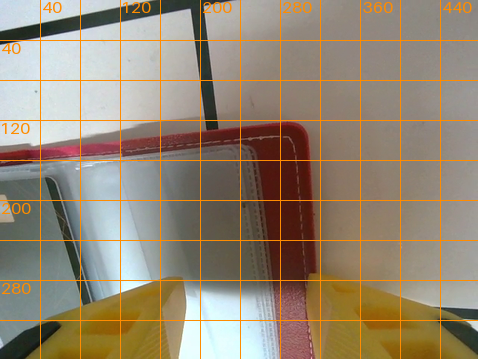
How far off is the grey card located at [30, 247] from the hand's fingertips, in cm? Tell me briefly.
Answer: Looks like 8.7 centimeters.
